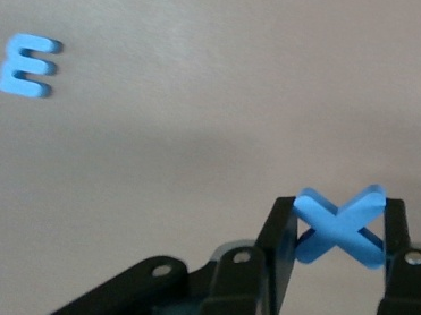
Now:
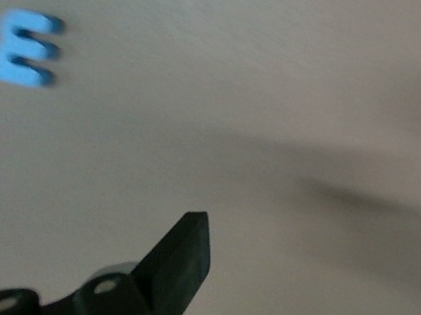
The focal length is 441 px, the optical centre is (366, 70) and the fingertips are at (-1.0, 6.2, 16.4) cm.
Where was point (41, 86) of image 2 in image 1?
[39, 97]
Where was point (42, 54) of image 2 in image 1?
[42, 70]
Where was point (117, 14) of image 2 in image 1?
[111, 38]
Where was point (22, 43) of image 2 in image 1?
[25, 61]
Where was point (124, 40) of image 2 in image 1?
[116, 59]
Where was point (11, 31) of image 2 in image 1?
[17, 50]
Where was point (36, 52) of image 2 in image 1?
[38, 69]
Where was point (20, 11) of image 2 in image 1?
[26, 35]
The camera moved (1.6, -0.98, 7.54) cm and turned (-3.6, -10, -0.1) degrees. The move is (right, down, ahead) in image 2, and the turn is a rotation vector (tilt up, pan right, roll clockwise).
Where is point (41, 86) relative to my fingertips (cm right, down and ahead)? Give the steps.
In image 1: (39, 97)
Lens distortion: small
Corrected for the turn = (39, 97) rotated by (3.6, 10, 0.1) degrees = (146, 67)
Disparity in x = 146 - 41 = 105 px
Pixels from centre = 146 - 366 = -220 px
Depth = (focal length × move right - pixels from centre × move ahead) / disparity = (441 × 1.6 - (-220) × 7.54) / 105 = (705.6 - (-1658.8)) / 105 = 2364.4 / 105 = 22.5 cm
Right of the camera ≈ -16.8 cm
Down from the camera ≈ 0.8 cm
From the fingertips = (right, down, depth) - fingertips = (-16.8, 0.8, 22.5) - (-1.0, 6.2, 16.4) = (-15.8, -5.4, 6.1) cm
Is that point where the fingertips would close? no
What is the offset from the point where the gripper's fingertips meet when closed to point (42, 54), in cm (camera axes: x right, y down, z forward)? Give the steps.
In image 1: (42, 70)
Lens distortion: small
Corrected for the turn = (42, 70) rotated by (3.6, 10, 0.1) degrees = (148, 43)
Disparity in x = 148 - 42 = 106 px
Pixels from centre = 148 - 366 = -218 px
Depth = (focal length × move right - pixels from centre × move ahead) / disparity = (441 × 1.6 - (-218) × 7.54) / 106 = (705.6 - (-1643.72)) / 106 = 2349.32 / 106 = 22.2 cm
Right of the camera ≈ -16.5 cm
Down from the camera ≈ -0.8 cm
From the fingertips = (right, down, depth) - fingertips = (-16.5, -0.8, 22.2) - (-1.0, 6.2, 16.4) = (-15.5, -7.0, 5.8) cm
Is that point where the fingertips would close? no
